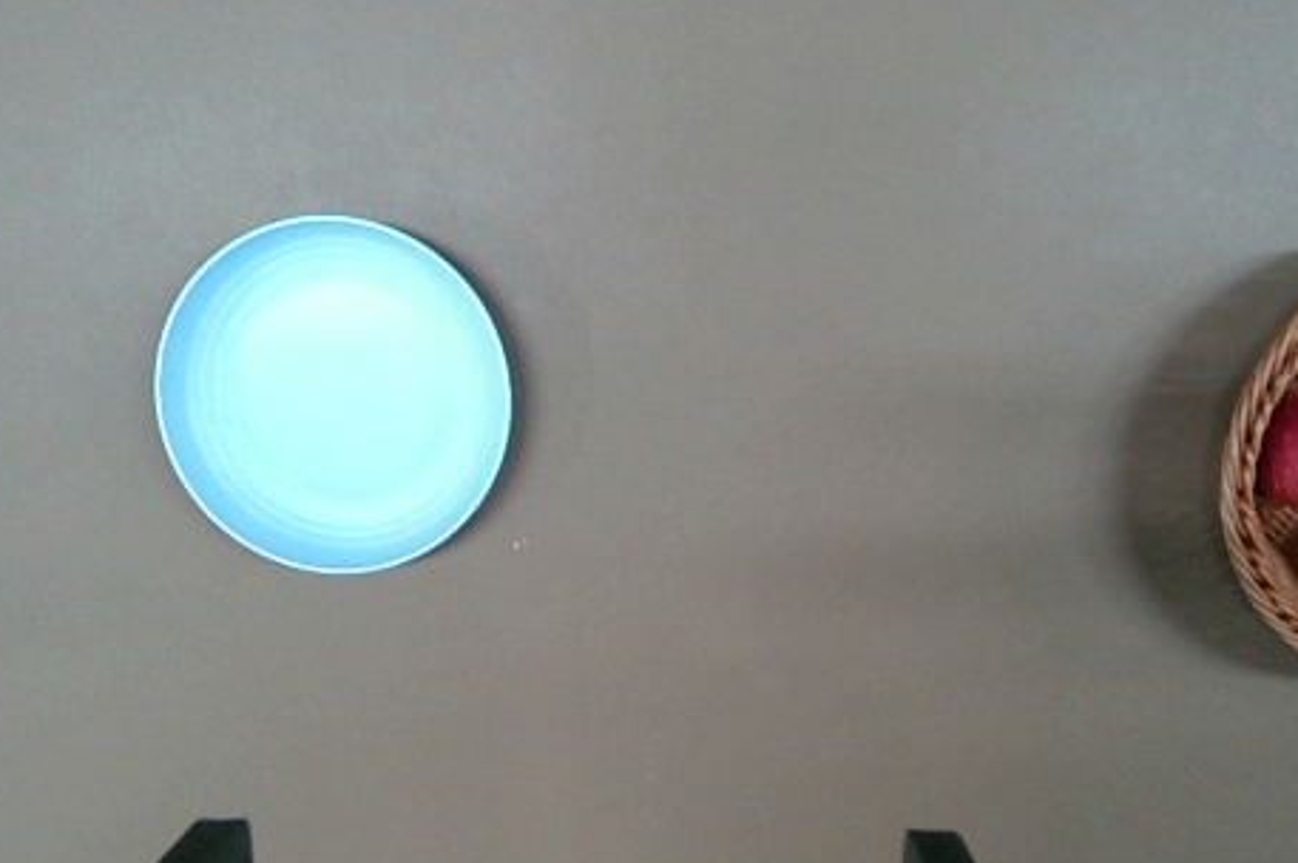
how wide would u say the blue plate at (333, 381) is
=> Roughly 197 millimetres.
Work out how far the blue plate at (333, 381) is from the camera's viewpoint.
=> I'd say 629 millimetres.
